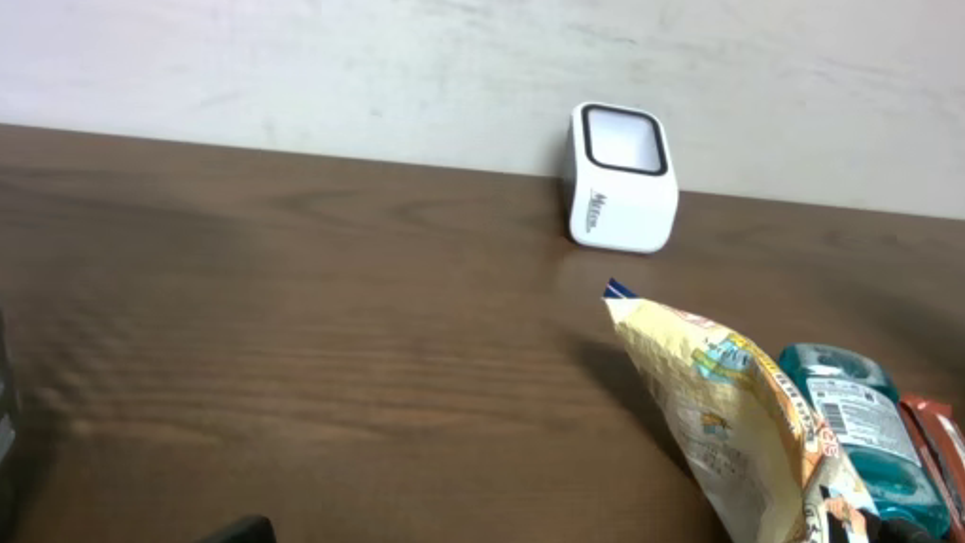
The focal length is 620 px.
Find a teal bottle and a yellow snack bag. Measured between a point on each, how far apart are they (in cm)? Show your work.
Teal bottle: pixel (848, 388), depth ≈ 36.6 cm
Yellow snack bag: pixel (772, 468), depth ≈ 24.5 cm
Difference across the image ≈ 8.8 cm
Depth difference = 36.6 - 24.5 = 12.1 cm
Straight-line distance = √(difference across the image² + depth difference²) = √(8.8² + 12.1²) = 15.0 cm
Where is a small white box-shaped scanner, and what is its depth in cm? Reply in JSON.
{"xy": [621, 182], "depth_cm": 49.5}
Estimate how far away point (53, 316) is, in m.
0.330
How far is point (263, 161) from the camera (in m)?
0.524
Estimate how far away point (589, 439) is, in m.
0.339
